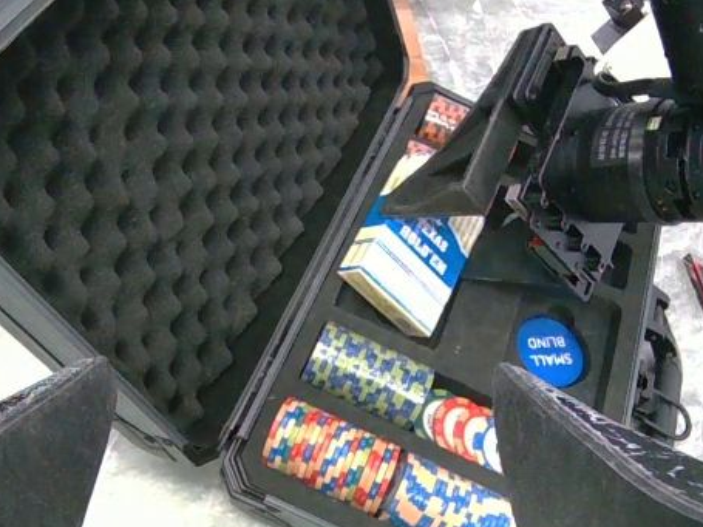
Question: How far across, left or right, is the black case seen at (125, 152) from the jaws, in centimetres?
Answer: left 8.6

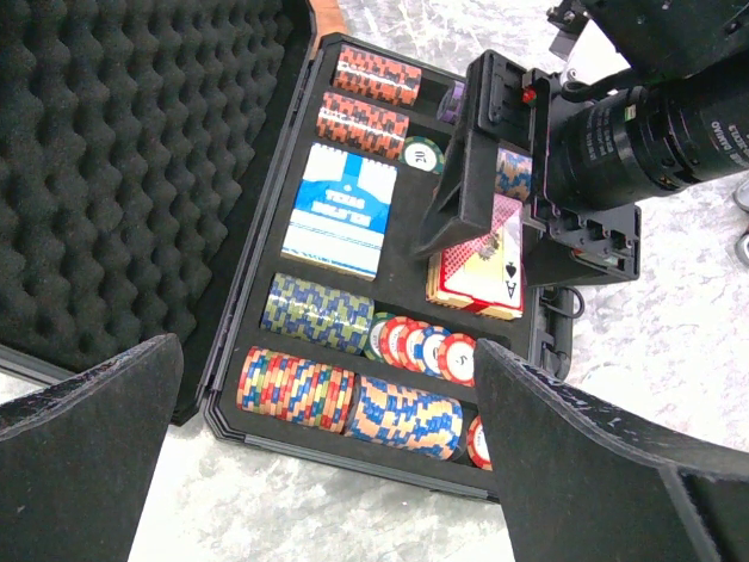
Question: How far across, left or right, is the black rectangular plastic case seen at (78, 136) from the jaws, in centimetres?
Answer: left 12.4

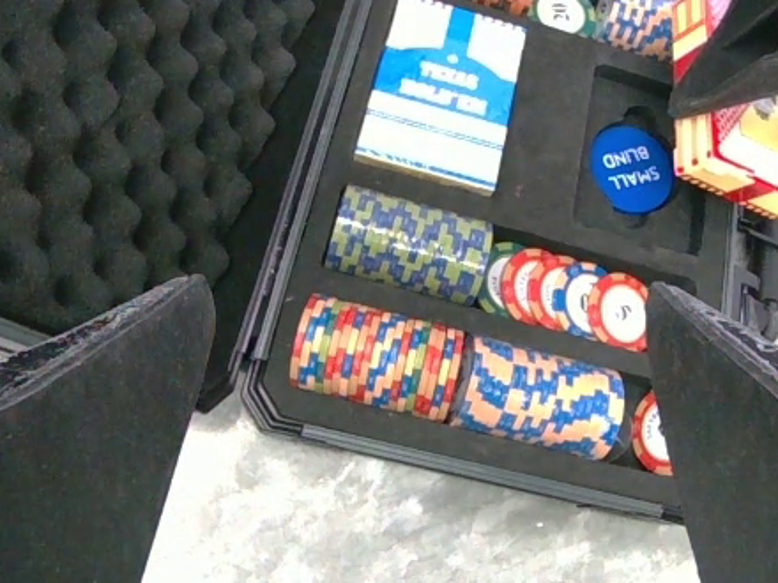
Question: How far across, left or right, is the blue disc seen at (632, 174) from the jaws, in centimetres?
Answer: right 9.6

